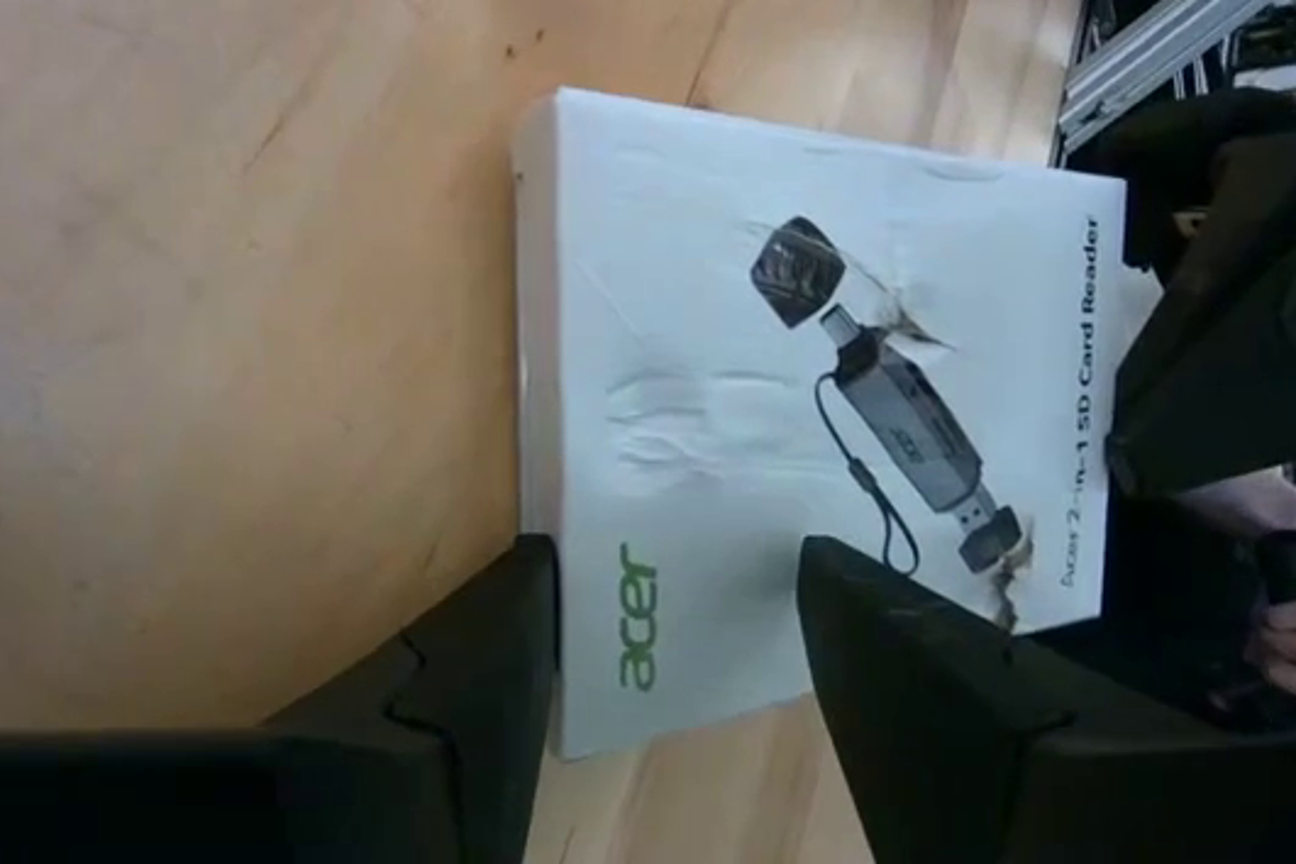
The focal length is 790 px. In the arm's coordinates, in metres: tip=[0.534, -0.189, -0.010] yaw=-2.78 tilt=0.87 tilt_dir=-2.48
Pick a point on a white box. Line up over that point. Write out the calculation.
White box: pixel (699, 213)
Where the gripper would land: (685, 571)
Error right in the image ≈ -0.006 m
Error up in the image ≈ 0.047 m
Image right, in the arm's axes = (cos(yaw), sin(yaw)) = (cos(-2.78), sin(-2.78)) = (-0.935, -0.354)
Image up, in the arm's axes = (-sin(yaw), cos(yaw)) = (0.354, -0.935)
Move = error right × image right + error up × image up = -0.006 × (-0.935, -0.354) + 0.047 × (0.354, -0.935) = (0.022, -0.042) m
Goal = tip + move = (0.534, -0.189) + (0.022, -0.042) = (0.556, -0.231) m
Length of the move = √(0.022² + (-0.042)²) = 0.047 m
Lined up before the move (within 0.02 m)? 0.047 ≥ 0.02, so no
